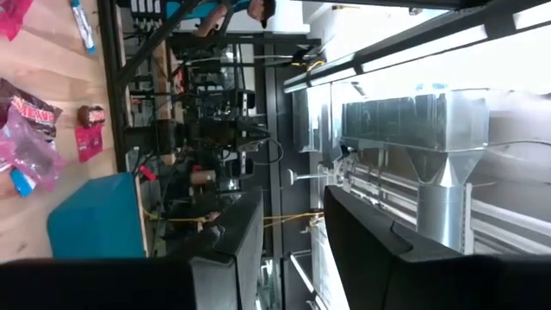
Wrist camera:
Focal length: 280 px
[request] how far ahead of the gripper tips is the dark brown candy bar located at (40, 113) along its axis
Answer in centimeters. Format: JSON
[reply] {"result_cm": 24.8}
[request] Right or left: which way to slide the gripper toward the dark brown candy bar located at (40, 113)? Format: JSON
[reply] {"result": "left"}
